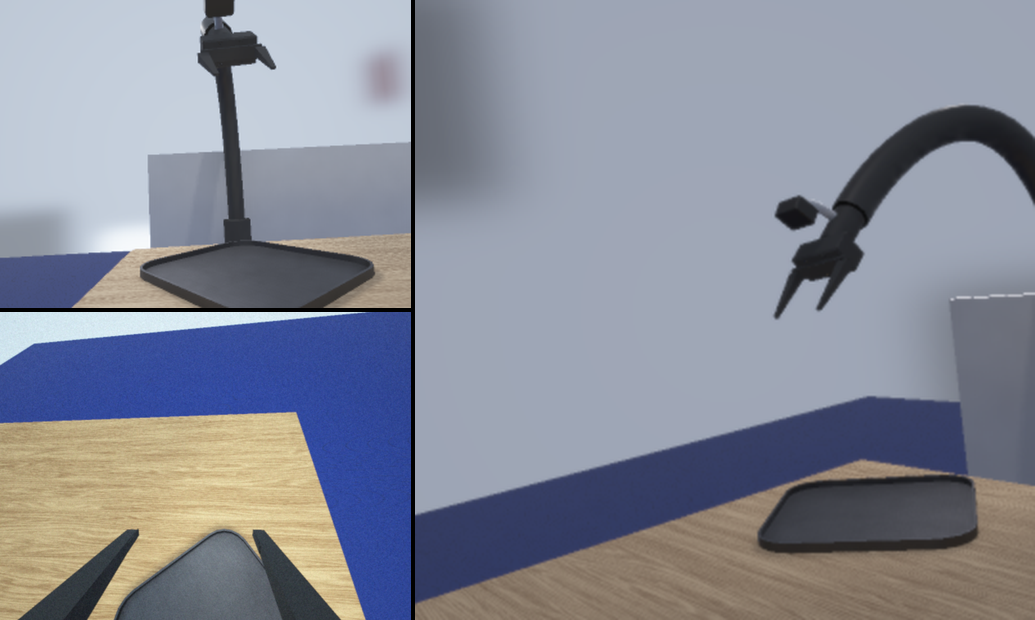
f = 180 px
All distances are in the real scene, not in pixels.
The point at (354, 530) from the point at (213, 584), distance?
127.1 cm
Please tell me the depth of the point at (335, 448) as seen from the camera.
155.4 cm
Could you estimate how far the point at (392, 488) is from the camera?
129.2 cm
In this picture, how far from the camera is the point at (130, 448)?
58.8 cm
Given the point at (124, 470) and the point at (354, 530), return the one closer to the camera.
the point at (124, 470)
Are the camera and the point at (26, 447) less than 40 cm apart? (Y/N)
N
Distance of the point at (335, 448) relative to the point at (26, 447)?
196.1 cm
